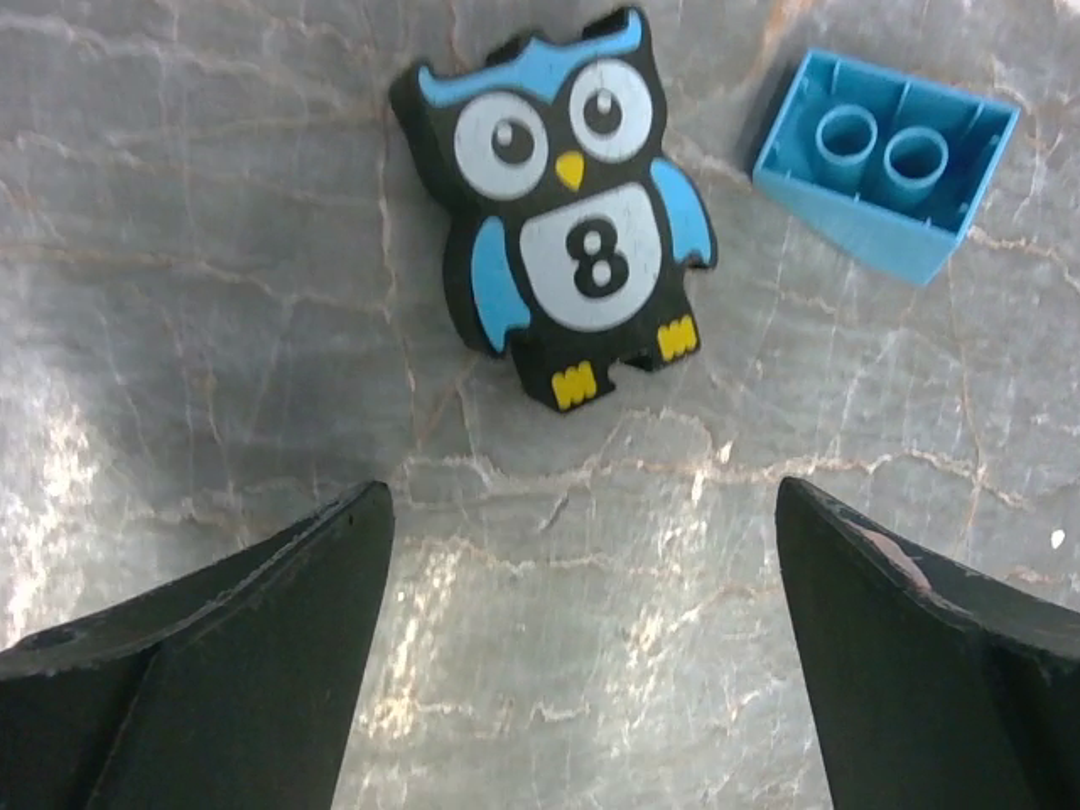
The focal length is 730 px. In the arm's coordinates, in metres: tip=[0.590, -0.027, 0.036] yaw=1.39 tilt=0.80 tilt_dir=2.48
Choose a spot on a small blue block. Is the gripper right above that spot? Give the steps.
Small blue block: at (886, 161)
Where the gripper would land: (541, 473)
Error right in the image: about 0.073 m
Error up in the image: about 0.069 m
Image right, in the arm's axes = (cos(yaw), sin(yaw)) = (cos(1.39), sin(1.39)) = (0.180, 0.984)
Image up, in the arm's axes = (-sin(yaw), cos(yaw)) = (-0.984, 0.180)
Move = error right * image right + error up * image up = 0.073 * (0.180, 0.984) + 0.069 * (-0.984, 0.180) = (-0.055, 0.084) m
Goal = tip + move = (0.590, -0.027) + (-0.055, 0.084) = (0.535, 0.057) m
Length of the move = sqrt((-0.055)^2 + 0.084^2) = 0.100 m
Lined up (within 0.02 m)? 0.100 >= 0.02, so no
